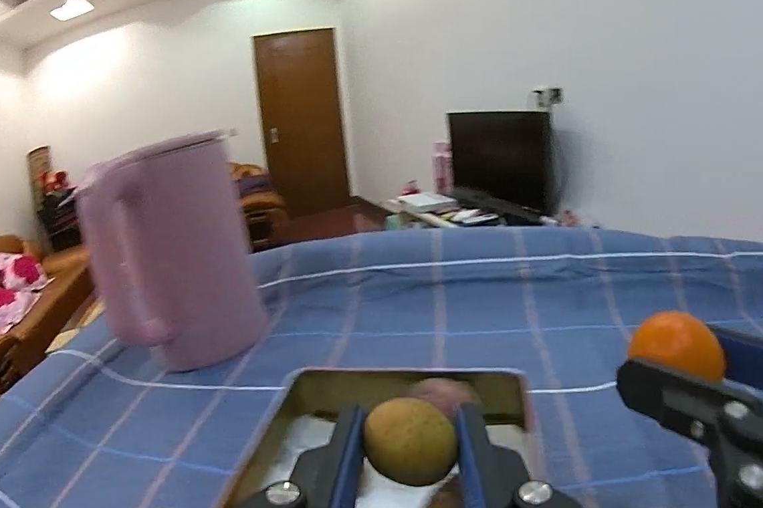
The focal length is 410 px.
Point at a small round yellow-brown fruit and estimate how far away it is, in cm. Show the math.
Pixel: (412, 446)
Opposite edges: (410, 398), (410, 485)
Size in the image = 485 - 398 = 87 px
True size ~ 2.4 cm
Depth = focal length * true size / size in the image = 410 * 2.4 / 87 = 11.3 cm
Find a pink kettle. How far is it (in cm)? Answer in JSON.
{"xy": [166, 240], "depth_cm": 30.4}
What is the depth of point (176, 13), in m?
2.811
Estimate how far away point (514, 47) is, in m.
1.606
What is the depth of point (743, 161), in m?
0.843
